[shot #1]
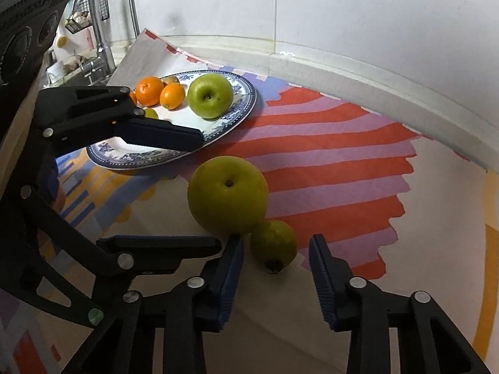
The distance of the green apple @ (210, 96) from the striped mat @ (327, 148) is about 12.6 centimetres.
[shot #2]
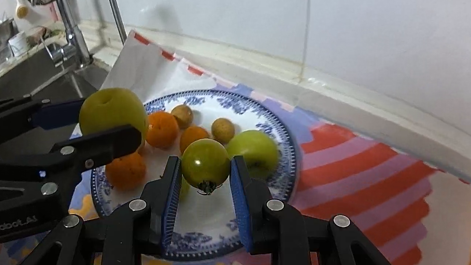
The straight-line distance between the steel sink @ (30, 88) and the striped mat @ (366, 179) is 73.8 centimetres.
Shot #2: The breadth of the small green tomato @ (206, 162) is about 2.7 centimetres.
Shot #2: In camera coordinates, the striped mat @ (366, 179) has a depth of 18.2 centimetres.
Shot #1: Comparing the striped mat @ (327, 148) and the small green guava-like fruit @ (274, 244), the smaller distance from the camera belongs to the small green guava-like fruit.
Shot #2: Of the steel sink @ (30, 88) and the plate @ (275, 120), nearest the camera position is the plate.
